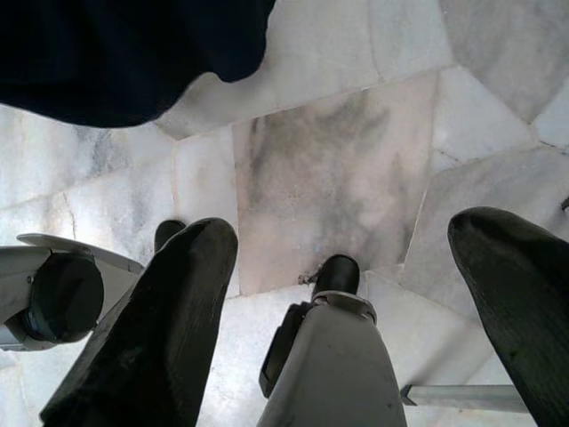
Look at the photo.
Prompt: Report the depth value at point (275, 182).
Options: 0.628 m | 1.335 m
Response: 0.628 m

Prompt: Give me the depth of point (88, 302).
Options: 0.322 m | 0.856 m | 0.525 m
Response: 0.322 m

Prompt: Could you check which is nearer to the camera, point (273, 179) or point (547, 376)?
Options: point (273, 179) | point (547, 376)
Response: point (547, 376)

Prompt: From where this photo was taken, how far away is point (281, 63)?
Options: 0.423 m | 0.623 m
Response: 0.623 m

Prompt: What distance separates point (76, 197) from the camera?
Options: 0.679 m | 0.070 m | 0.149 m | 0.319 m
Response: 0.679 m

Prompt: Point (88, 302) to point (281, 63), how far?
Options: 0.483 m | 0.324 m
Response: 0.483 m

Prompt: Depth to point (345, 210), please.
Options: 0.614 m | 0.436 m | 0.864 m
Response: 0.614 m

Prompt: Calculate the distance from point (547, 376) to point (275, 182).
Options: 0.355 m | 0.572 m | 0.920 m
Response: 0.572 m

